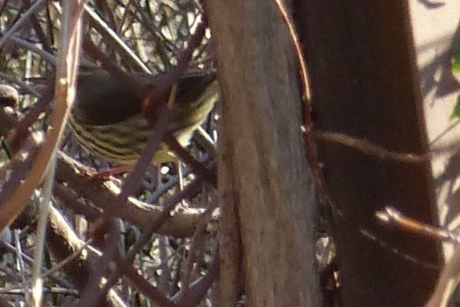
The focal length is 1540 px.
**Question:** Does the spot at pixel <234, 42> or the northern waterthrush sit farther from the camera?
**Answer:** the northern waterthrush

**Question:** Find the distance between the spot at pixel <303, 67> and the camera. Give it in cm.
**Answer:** about 40.4 cm

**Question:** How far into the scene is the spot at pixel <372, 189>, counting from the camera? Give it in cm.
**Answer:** about 41.1 cm

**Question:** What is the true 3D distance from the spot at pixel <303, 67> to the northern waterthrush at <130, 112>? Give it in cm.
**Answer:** about 49.2 cm

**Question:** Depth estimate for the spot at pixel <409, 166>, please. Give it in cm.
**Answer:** about 40.5 cm

